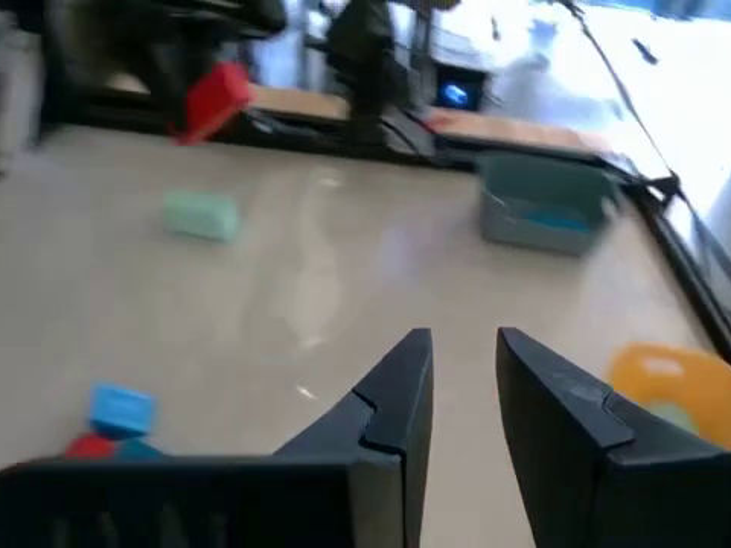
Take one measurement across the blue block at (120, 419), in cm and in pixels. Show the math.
Actual size ~ 3.2 cm
Edges: (118, 439), (125, 389)
Apparent size = sqrt((125 - 118)**2 + (439 - 389)**2) = 50 px
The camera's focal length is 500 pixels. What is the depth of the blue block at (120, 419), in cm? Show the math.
Depth = focal length * actual size / apparent size = 500 * 3.2 / 50 = 32.0 cm
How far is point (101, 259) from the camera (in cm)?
43.8
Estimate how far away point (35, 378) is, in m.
0.35
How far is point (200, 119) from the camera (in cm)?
32.5
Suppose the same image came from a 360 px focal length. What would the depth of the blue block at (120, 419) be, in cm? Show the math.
Depth = focal length * actual size / apparent size = 360 * 3.2 / 50 = 23.0 cm
